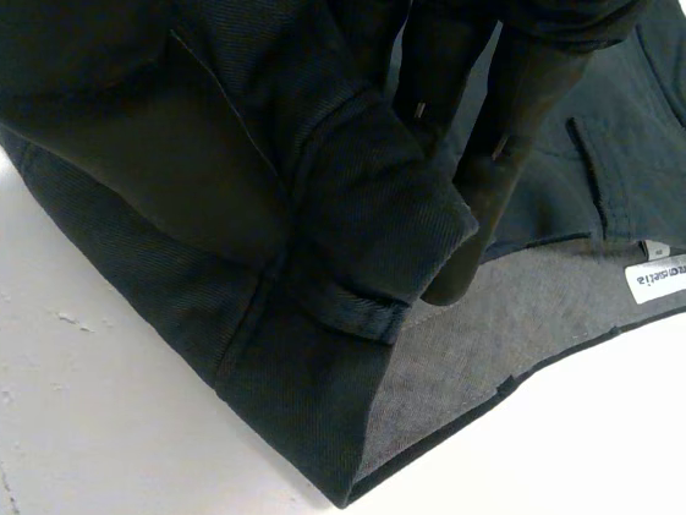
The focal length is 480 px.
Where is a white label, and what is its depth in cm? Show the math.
Position in the image: (652, 279)
Opposite edges: (654, 260), (663, 296)
Size in pixels = sqrt((663 - 654)**2 + (296 - 260)**2) = 37 px
Real size ~ 1.7 cm
Distance from the camera = focal length * real size / size in pixels = 480 * 1.7 / 37 = 22.1 cm
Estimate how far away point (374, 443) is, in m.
0.135
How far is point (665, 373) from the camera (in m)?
0.207
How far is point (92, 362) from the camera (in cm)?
11.0
